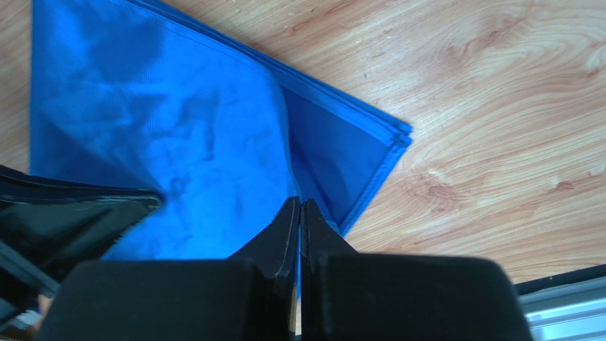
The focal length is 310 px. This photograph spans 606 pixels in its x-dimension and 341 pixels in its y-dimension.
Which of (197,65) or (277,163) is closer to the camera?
(197,65)

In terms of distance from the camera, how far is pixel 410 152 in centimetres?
20.9

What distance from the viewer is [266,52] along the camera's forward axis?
0.617 ft

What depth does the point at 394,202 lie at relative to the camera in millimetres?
229

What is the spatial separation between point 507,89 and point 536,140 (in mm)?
43

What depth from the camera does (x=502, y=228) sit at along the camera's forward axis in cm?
23.1

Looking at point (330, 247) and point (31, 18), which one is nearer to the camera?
point (330, 247)

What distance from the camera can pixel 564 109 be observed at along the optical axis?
0.187m

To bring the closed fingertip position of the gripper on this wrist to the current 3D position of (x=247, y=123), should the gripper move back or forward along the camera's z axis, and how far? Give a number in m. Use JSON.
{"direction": "forward", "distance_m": 0.057}

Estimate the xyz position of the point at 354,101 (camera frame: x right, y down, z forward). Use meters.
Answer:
(0.036, -0.044, 0.197)

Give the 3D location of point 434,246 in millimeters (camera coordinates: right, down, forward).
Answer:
(109, 61, 244)

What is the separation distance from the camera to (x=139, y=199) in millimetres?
226

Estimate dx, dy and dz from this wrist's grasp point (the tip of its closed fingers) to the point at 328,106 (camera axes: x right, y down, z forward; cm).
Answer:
(2.0, -5.8, 4.9)

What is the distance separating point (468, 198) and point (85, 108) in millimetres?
283

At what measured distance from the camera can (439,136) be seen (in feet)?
0.664

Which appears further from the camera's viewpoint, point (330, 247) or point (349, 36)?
point (349, 36)

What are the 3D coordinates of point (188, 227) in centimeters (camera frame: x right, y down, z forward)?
(-9.3, 4.9, 25.6)

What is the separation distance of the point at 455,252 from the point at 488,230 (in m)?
0.030

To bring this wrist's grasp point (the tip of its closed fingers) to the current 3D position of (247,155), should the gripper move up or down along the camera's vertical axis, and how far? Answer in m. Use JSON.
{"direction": "up", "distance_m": 0.027}

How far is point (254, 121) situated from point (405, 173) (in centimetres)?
11.2

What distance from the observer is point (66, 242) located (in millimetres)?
198

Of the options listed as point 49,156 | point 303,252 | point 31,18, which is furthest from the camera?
point 49,156

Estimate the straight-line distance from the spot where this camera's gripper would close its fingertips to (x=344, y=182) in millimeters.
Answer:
78

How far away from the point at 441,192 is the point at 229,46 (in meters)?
0.177

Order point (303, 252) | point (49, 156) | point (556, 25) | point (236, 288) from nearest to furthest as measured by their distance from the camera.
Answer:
point (236, 288)
point (303, 252)
point (556, 25)
point (49, 156)

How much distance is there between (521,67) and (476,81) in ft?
0.083

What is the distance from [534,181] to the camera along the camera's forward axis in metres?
0.210
